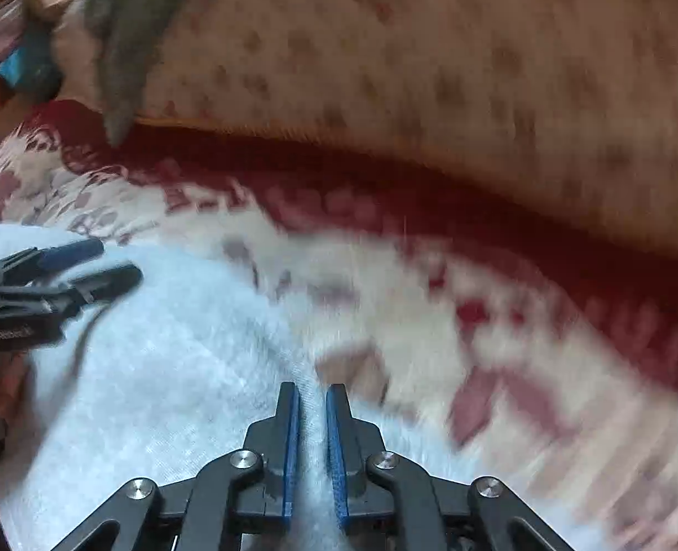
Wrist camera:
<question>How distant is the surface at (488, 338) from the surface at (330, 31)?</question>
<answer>Around 30.1 cm.</answer>
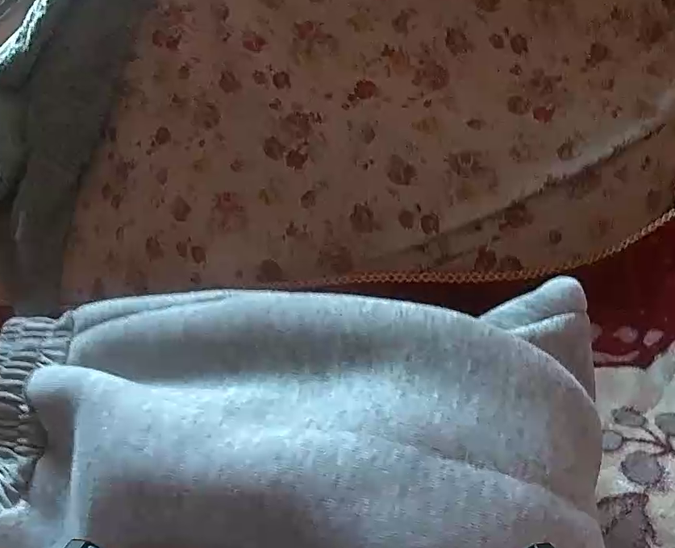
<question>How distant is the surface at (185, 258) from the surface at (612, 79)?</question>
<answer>Around 51.0 cm.</answer>
